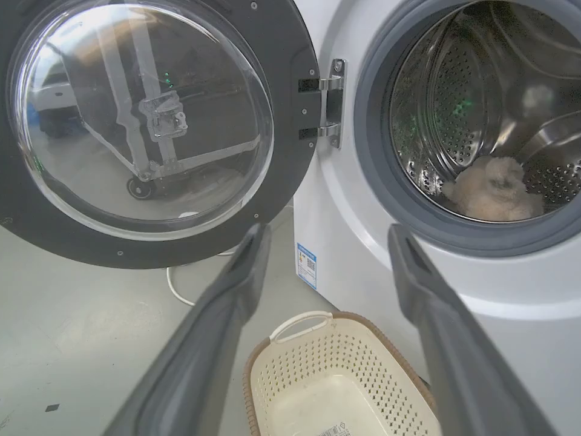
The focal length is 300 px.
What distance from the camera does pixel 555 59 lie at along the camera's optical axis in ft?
1.592

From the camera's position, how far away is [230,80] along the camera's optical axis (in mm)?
355

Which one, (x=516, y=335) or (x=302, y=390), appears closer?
(x=516, y=335)

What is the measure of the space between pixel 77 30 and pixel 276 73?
22.3 centimetres

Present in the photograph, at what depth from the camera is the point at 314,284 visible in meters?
0.731

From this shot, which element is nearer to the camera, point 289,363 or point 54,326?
point 289,363

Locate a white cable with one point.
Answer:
(173, 290)

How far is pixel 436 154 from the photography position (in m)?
0.730

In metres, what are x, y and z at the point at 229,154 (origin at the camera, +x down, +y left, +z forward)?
(-0.082, 0.078, 0.393)

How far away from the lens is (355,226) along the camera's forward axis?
0.545 metres

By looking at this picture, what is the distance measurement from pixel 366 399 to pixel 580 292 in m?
0.401

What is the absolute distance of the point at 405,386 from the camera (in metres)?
0.448

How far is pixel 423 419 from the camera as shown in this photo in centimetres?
41.2

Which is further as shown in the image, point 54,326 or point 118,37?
point 54,326

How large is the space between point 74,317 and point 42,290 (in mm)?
167

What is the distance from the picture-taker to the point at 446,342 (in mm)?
64

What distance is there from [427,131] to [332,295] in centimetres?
48.5

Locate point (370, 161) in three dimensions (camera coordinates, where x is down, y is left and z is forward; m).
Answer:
(-0.092, -0.130, 0.473)
